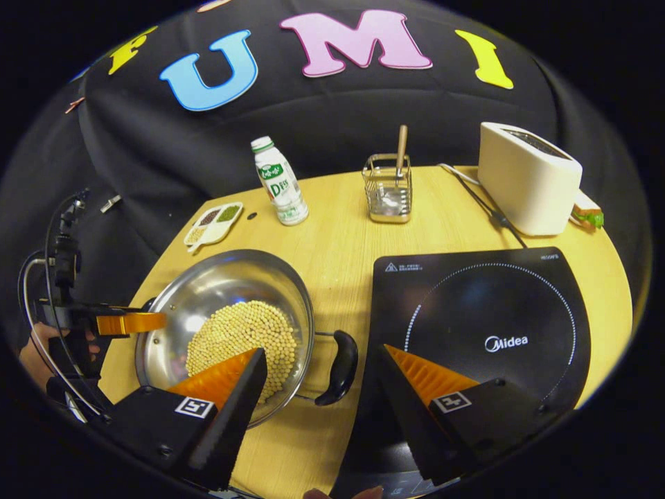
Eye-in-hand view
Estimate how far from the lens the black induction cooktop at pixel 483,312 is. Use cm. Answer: 17.7 centimetres
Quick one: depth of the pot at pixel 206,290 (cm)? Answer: 29.3 centimetres
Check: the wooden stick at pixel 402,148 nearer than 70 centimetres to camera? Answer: Yes
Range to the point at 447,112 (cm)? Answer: 49.1 centimetres
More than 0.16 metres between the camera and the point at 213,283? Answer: Yes
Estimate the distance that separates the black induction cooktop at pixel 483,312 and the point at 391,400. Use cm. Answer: 15.0 centimetres
